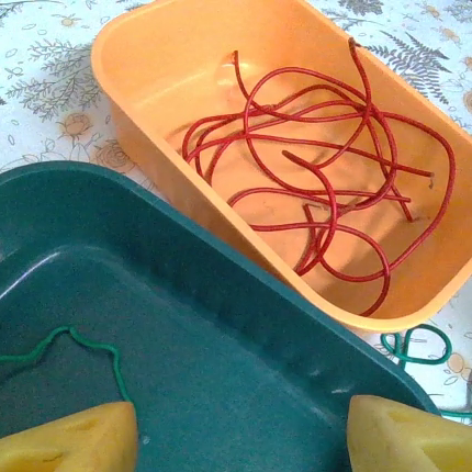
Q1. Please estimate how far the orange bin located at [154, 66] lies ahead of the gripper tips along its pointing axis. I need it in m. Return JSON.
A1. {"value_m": 0.247}

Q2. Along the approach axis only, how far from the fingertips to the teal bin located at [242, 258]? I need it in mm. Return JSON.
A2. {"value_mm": 107}

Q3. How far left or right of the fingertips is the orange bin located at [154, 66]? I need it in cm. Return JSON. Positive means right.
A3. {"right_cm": -5.7}

